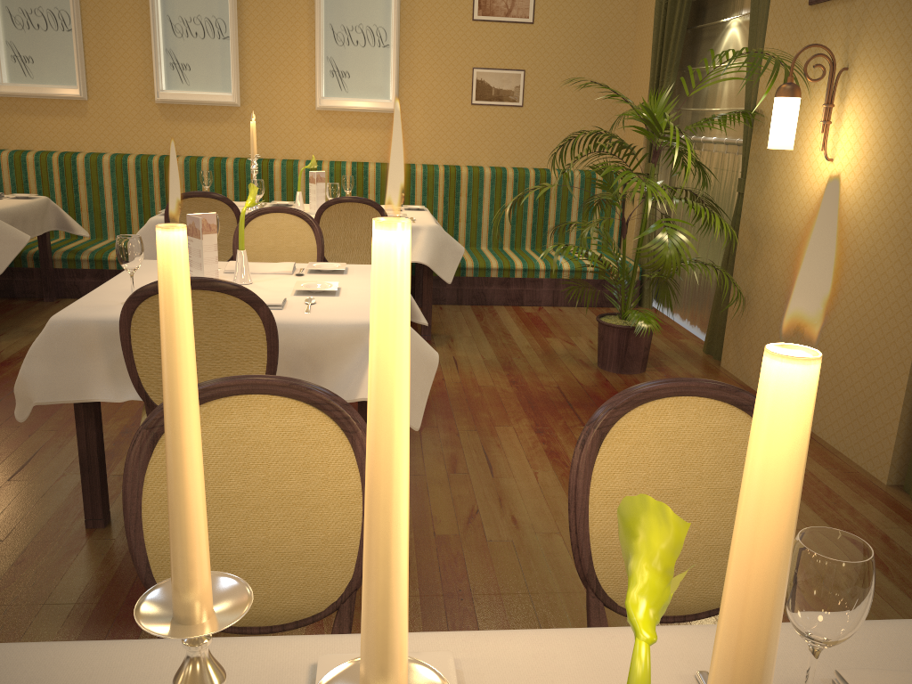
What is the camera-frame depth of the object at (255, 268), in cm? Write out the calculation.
Edge pixels: (224, 267), (294, 268)
Physical size across the view ≈ 29.1 cm
Size in the image = √((294 − 224)² + (268 − 267)²) = 70 px
Focal length ≈ 790 px
Distance = focal length × physical size / size in the image = 790 × 29.1 / 70 = 328.4 cm
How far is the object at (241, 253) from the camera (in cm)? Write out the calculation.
Edge pixels: (249, 183), (244, 285)
Physical size across the view ≈ 39.2 cm
Size in the image = √((249 − 244)² + (285 − 183)²) = 102 px
Distance = focal length × physical size / size in the image = 790 × 39.2 / 102 = 303.6 cm
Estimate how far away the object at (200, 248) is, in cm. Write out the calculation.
Edge pixels: (202, 212), (202, 276)
Physical size across the view ≈ 23.3 cm
Size in the image = 276 − 212 = 64 px
Distance = focal length × physical size / size in the image = 790 × 23.3 / 64 = 287.6 cm
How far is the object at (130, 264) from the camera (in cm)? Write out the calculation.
Edge pixels: (133, 234), (133, 290)
Physical size across the view ≈ 18.7 cm
Size in the image = 290 − 234 = 56 px
Distance = focal length × physical size / size in the image = 790 × 18.7 / 56 = 263.8 cm
